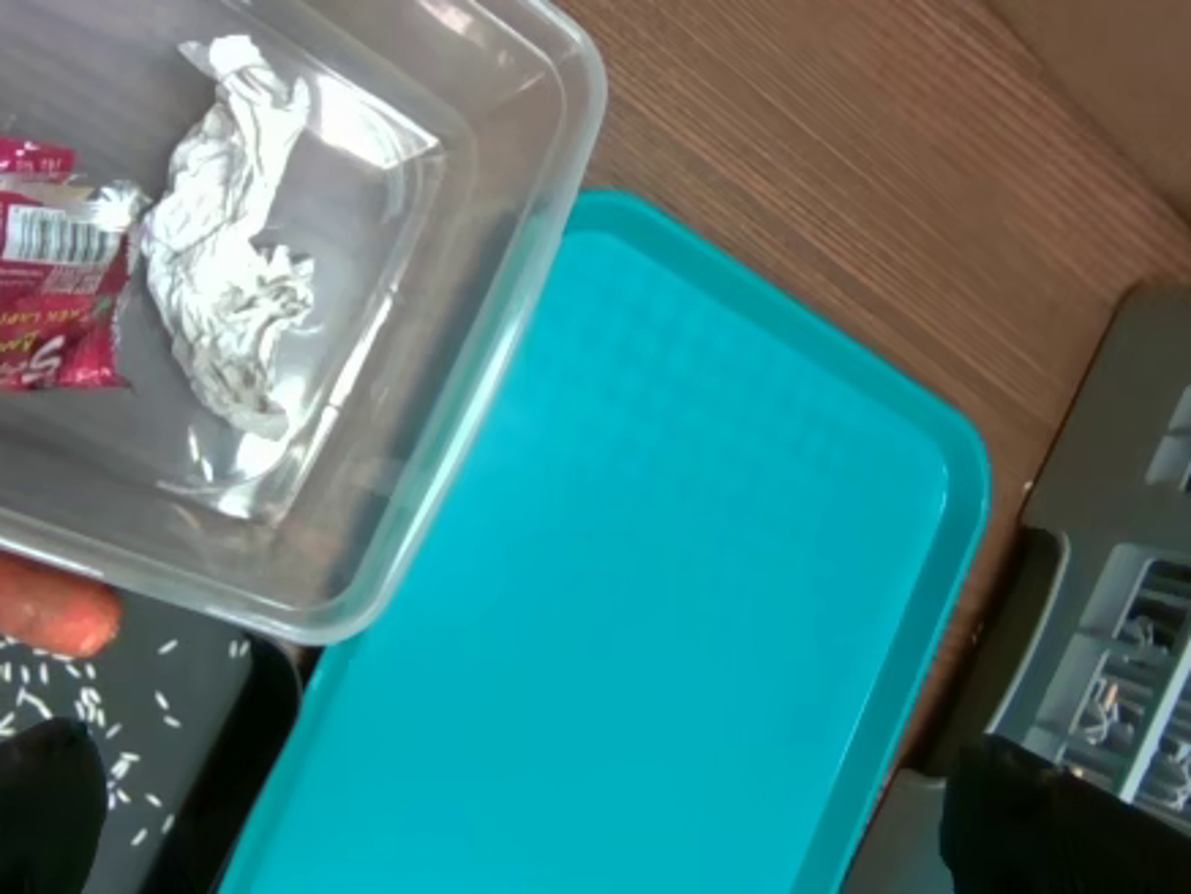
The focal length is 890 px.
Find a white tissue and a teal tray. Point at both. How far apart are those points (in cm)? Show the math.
White tissue: at (230, 287), depth ≈ 28.5 cm
Teal tray: at (587, 761), depth ≈ 39.3 cm
Offset in the image plane ≈ 22.6 cm
Depth offset = 39.3 - 28.5 = 10.8 cm
Total distance = √(offset in the image plane² + depth offset²) = √(22.6² + 10.8²) = 25.0 cm
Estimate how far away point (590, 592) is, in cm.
38.5
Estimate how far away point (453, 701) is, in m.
0.363
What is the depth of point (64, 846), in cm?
8.8
